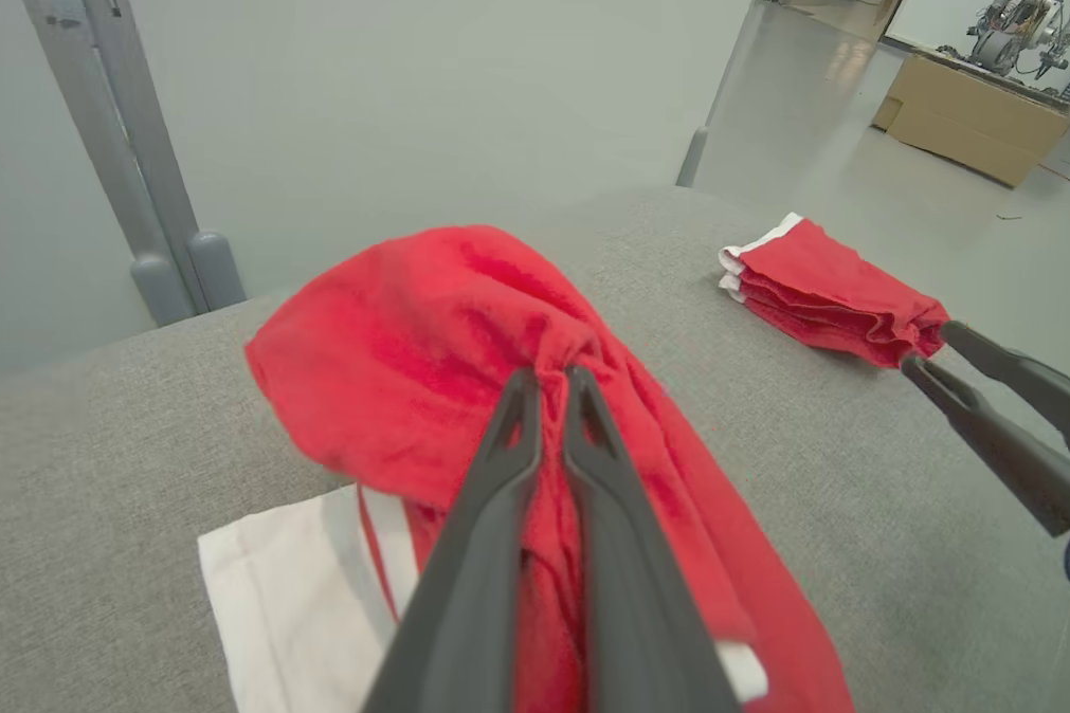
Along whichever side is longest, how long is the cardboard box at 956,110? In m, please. About 0.619 m.
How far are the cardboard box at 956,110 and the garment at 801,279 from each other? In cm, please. About 234.6 cm.
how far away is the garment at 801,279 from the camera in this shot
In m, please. About 0.397 m.
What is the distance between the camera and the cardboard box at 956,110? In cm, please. About 197.2 cm.
